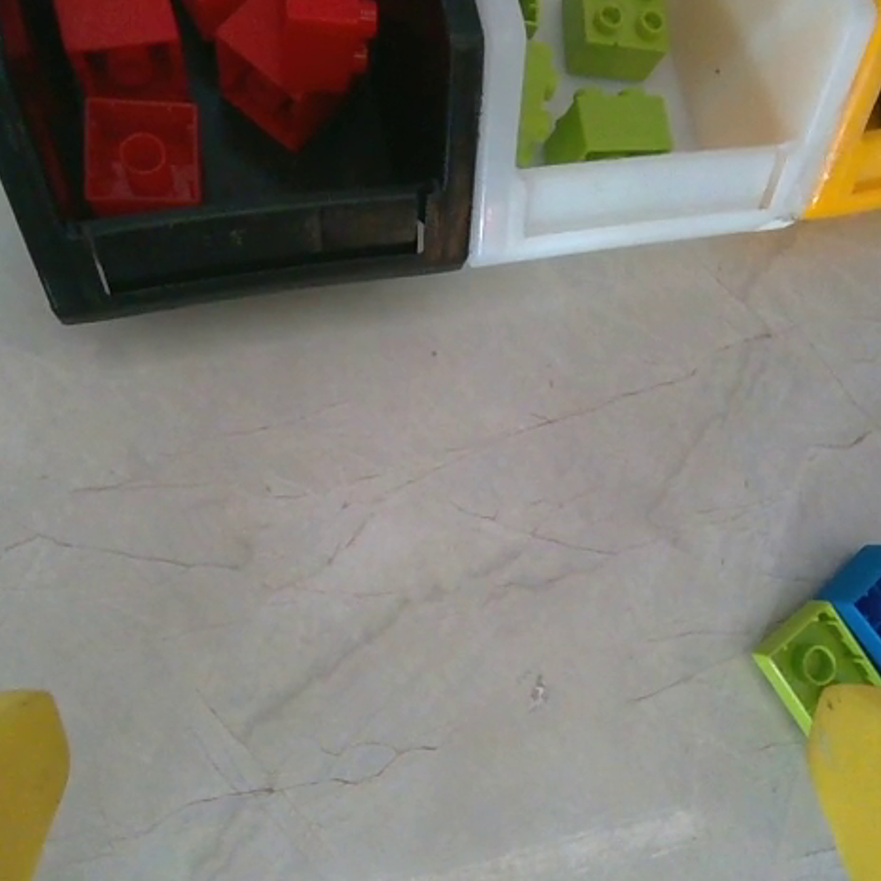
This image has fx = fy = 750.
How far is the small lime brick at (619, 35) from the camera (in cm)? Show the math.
Real size ≈ 3.6 cm
Endpoints: (564, 35), (667, 35)
Apparent size = 667 - 564 = 103 px
Depth = focal length · real size / apparent size = 750 · 3.6 / 103 = 26.2 cm
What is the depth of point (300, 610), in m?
0.23
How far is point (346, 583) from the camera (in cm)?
23.7
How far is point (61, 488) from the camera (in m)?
0.22
